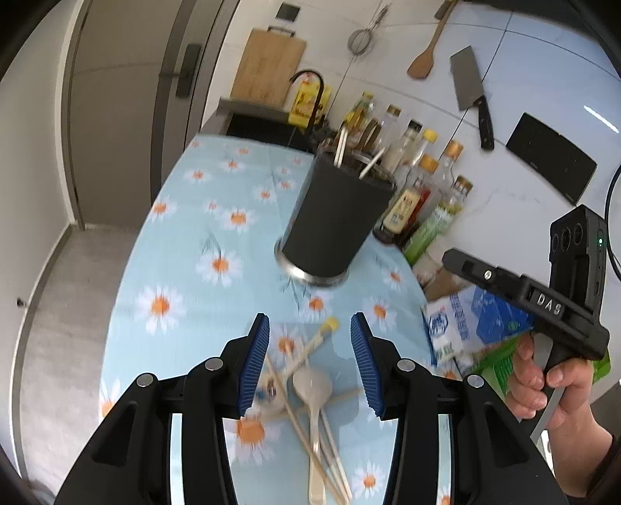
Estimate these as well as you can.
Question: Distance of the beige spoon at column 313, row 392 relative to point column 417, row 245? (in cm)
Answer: 34.7 cm.

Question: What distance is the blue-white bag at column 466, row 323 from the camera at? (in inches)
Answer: 11.6 in.

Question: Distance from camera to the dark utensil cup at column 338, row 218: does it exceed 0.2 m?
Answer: Yep.

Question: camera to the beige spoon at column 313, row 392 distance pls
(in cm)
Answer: 21.0 cm.

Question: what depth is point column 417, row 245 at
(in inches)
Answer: 17.3 in.

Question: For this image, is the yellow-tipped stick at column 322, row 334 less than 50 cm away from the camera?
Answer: Yep.

